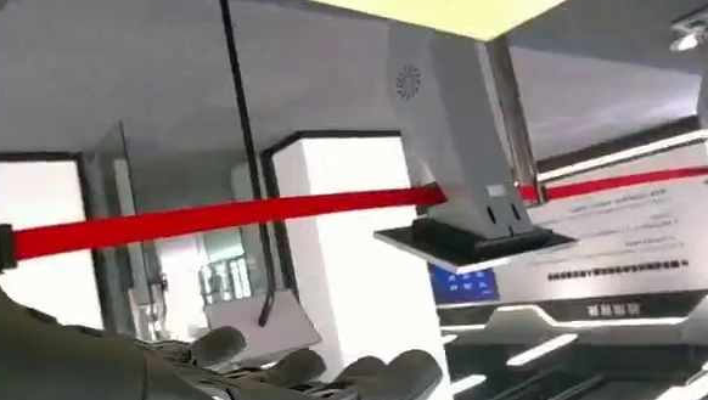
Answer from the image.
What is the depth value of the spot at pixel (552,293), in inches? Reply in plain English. Measured from the camera, the spot at pixel (552,293) is 305 in away.
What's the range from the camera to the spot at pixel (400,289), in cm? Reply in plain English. In camera coordinates, the spot at pixel (400,289) has a depth of 391 cm.
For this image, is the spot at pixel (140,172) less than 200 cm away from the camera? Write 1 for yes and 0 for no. 0
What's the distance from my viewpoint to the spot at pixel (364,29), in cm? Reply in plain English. The distance between the lens and the spot at pixel (364,29) is 237 cm.
